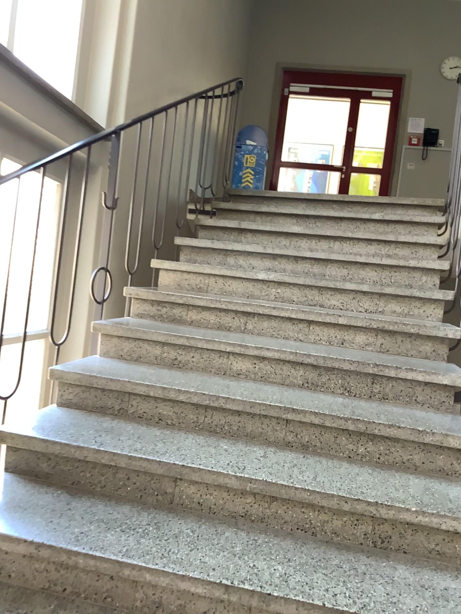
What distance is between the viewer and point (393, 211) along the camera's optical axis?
11.7ft

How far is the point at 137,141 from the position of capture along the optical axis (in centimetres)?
324

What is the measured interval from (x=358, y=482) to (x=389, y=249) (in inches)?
70.2

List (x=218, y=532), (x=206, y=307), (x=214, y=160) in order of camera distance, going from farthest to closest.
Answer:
(x=214, y=160)
(x=206, y=307)
(x=218, y=532)

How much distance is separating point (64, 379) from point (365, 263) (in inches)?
70.1

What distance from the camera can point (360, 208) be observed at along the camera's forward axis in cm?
353

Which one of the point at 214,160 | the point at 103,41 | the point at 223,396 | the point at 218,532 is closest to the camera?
the point at 218,532

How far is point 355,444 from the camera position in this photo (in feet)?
5.99

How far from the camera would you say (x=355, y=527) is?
1.53 meters

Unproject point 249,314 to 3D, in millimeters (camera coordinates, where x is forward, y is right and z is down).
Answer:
(2582, 101, 70)

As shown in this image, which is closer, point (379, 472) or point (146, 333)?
point (379, 472)

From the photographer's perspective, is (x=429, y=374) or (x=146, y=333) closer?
(x=429, y=374)

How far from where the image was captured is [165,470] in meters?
1.62

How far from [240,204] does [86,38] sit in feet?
4.87

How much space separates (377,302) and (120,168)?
1692mm

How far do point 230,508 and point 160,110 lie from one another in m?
2.21

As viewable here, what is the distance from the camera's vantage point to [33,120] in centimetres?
221

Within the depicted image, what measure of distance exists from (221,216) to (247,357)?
5.68 feet

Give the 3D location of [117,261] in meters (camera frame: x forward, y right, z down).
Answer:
(2.73, -0.60, -0.21)

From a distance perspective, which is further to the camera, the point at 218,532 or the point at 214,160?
the point at 214,160

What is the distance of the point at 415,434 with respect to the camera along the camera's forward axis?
1.77 metres

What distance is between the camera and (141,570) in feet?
4.43

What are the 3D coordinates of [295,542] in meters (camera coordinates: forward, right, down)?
(1.51, 0.19, 0.71)
